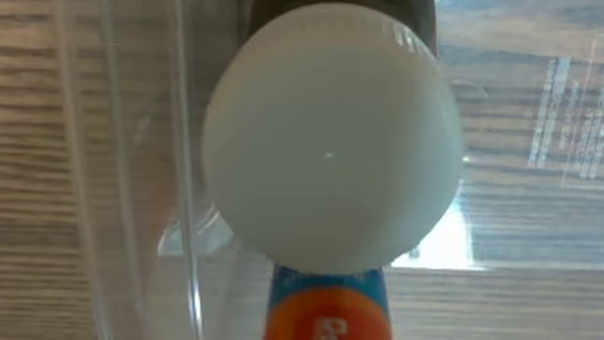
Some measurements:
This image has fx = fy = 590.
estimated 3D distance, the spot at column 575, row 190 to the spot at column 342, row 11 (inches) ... 6.1
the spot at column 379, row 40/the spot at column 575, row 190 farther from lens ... spot at column 575, row 190
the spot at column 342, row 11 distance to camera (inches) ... 2.5
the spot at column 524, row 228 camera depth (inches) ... 7.7
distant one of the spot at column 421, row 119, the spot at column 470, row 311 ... spot at column 470, row 311
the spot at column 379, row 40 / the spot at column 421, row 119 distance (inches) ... 0.4
